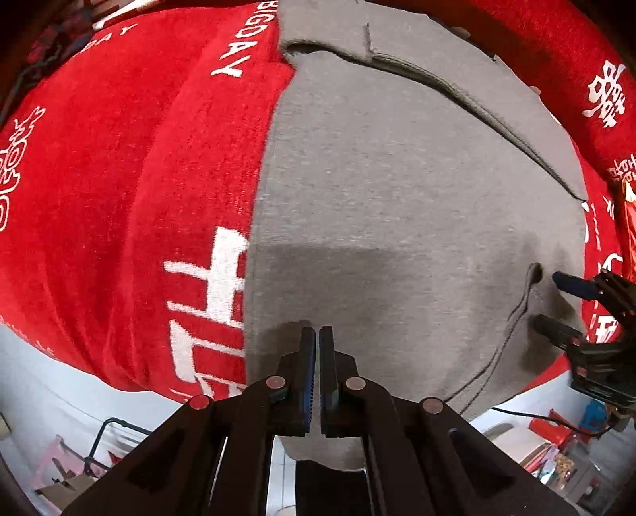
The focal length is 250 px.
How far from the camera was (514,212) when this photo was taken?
0.444ft

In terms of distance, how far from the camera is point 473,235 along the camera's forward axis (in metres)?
0.133

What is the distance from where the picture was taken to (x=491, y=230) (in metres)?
0.134

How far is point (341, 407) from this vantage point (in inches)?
2.66

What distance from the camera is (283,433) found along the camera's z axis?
0.197 ft

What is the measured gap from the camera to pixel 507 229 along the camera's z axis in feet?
0.442
